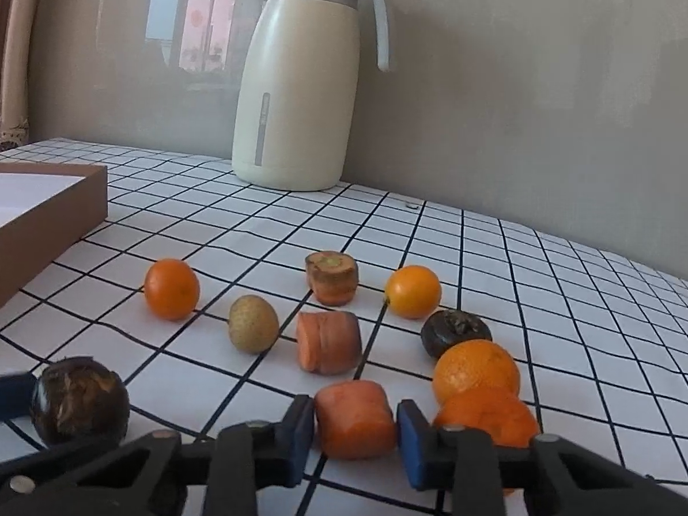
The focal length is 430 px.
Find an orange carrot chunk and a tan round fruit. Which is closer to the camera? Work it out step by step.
Orange carrot chunk: at (356, 418), depth ≈ 13.5 cm
Tan round fruit: at (252, 323), depth ≈ 20.0 cm
Compare the depths: 13.5 < 20.0
Answer: orange carrot chunk
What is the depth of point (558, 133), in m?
0.468
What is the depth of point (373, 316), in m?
0.264
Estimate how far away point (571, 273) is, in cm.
40.2
